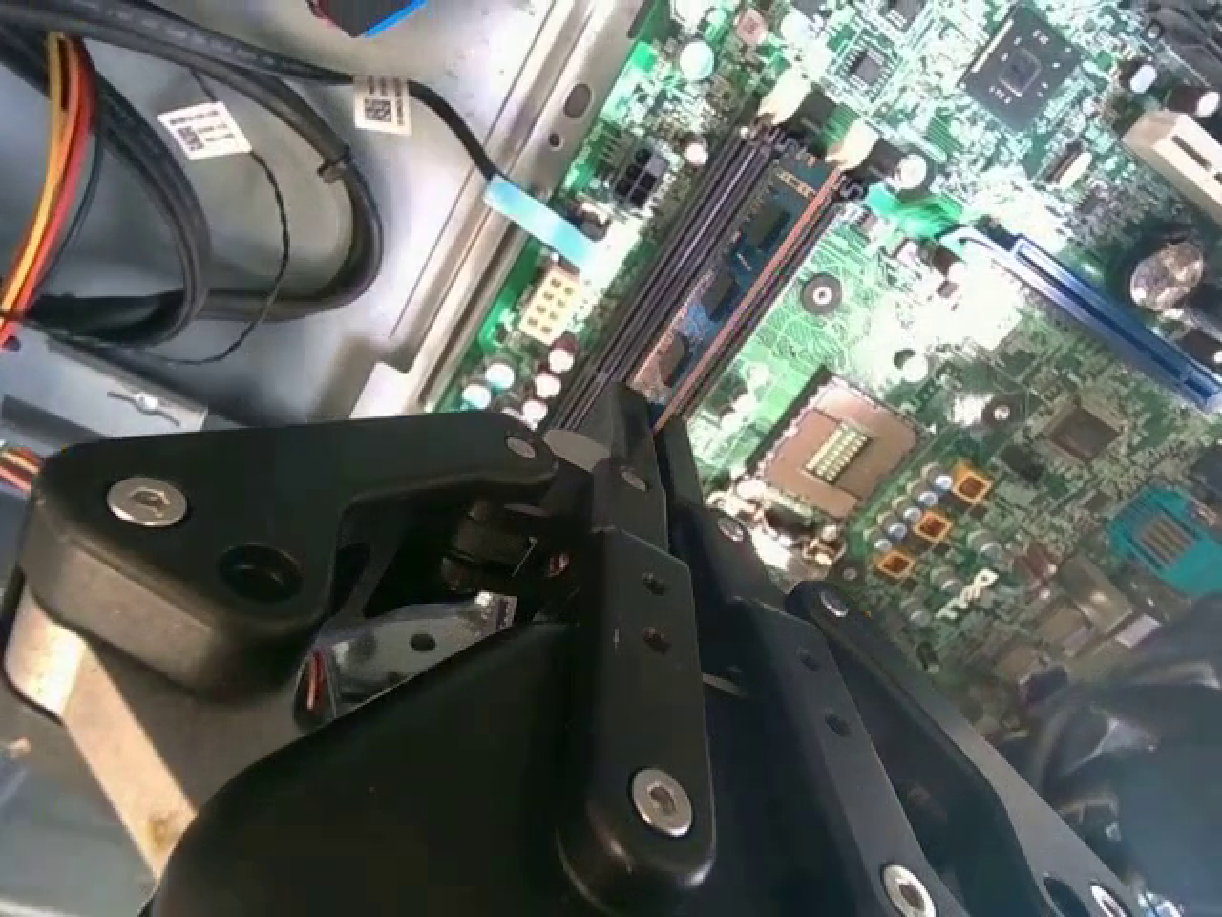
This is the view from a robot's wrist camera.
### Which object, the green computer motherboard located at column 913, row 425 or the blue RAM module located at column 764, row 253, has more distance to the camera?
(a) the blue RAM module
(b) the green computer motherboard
b

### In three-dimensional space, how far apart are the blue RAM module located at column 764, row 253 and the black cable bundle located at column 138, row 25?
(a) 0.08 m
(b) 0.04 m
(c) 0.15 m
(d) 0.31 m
c

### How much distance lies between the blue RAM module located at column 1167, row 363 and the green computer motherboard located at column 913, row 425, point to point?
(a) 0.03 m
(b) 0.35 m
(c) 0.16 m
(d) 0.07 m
d

